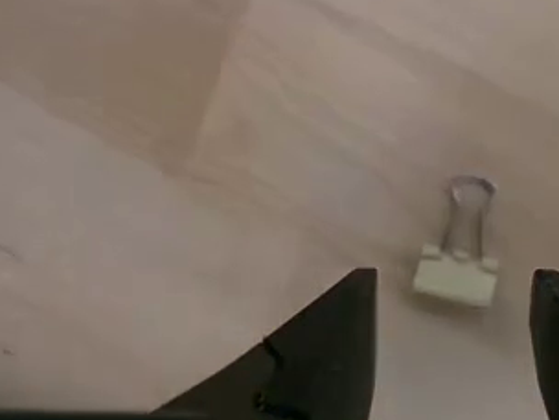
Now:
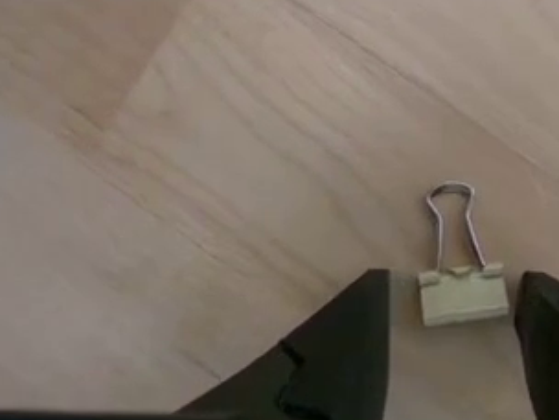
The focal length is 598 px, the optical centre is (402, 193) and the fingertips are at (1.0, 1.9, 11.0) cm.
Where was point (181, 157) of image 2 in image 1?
[254, 169]
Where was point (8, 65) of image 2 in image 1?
[102, 112]
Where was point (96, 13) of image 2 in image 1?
[163, 54]
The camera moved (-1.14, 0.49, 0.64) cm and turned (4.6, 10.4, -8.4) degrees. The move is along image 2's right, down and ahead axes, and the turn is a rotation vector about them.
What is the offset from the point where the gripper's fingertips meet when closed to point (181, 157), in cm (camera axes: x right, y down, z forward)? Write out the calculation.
Match in image 1: (254, 169)
Lens distortion: small
Without the rotation = (254, 169) rotated by (-4.6, -10.4, 8.4) degrees = (135, 186)
Shift in x = 135 − 181 = -46 px
Pixels from centre = 135 − 402 = -267 px
Depth = (focal length × move right − pixels from centre × move ahead) ÷ shift = (598 × (-1.14) − (-267) × 0.64) ÷ (-46) = (-681.72 − (-170.88)) ÷ (-46) = -510.84 ÷ (-46) = 11.1 cm
Right of the camera = (x − centre x) × depth ÷ focal length = (181 − 402) × 11.1 ÷ 598 = -4.1 cm
Down from the camera = (y − centre y) × depth ÷ focal length = (157 − 193) × 11.1 ÷ 598 = -0.7 cm
From the fingertips = (right, down, depth) − fingertips = (-4.1, -0.7, 11.1) − (1.0, 1.9, 11.0) = (-5.1, -2.6, 0.1) cm
Would the fingertips close on that exact spot? no
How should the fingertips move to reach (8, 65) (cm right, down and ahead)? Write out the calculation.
Match in image 1: (102, 112)
Lens distortion: small
Without the rotation = (102, 112) rotated by (-4.6, -10.4, 8.4) degrees = (-30, 98)
Shift in x = -30 − 8 = -38 px
Pixels from centre = -30 − 402 = -432 px
Depth = (focal length × move right − pixels from centre × move ahead) ÷ shift = (598 × (-1.14) − (-432) × 0.64) ÷ (-38) = (-681.72 − (-276.48)) ÷ (-38) = -405.24 ÷ (-38) = 10.7 cm
Right of the camera ≈ -7.2 cm
Down from the camera ≈ -2.3 cm
From the fingertips = (right, down, depth) − fingertips = (-7.2, -2.3, 10.7) − (1.0, 1.9, 11.0) = (-8.2, -4.2, -0.3) cm
Would the fingertips close on that exact spot? no
